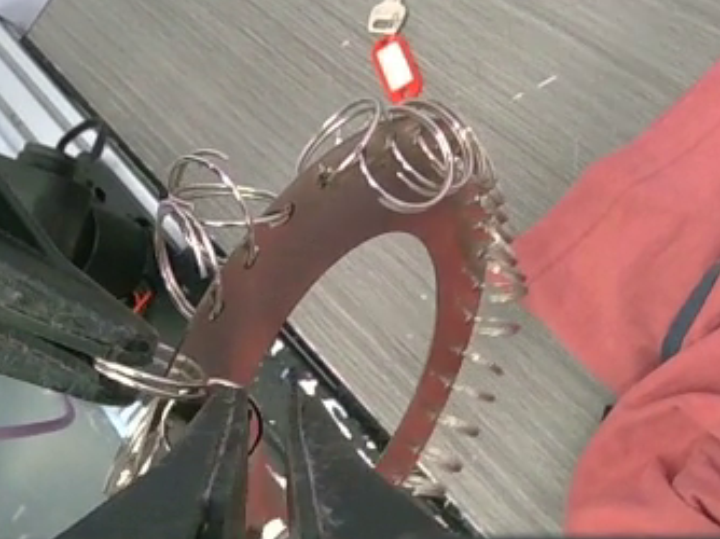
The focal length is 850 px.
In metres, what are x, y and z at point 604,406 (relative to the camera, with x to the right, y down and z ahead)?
(0.118, 0.067, 0.422)

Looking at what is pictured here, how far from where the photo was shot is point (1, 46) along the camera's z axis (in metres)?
0.70

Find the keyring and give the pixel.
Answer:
[300,257]

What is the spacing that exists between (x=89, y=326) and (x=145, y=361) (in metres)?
0.01

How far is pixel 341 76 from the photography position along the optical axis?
540mm

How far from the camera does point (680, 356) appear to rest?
0.38 metres

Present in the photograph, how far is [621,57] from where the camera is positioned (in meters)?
0.46

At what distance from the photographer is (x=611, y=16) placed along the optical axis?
471 millimetres

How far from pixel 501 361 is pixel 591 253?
0.07m

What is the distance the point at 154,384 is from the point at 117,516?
5.0 cm

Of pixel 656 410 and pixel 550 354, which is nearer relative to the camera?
pixel 656 410

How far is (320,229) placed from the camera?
0.541ft

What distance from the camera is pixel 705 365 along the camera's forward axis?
36.8 centimetres

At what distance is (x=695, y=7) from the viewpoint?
1.482ft

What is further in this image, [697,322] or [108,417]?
[108,417]

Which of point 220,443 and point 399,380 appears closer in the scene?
point 220,443

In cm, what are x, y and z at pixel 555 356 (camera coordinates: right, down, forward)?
(9.8, 4.5, 43.9)

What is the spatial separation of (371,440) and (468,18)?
251 millimetres
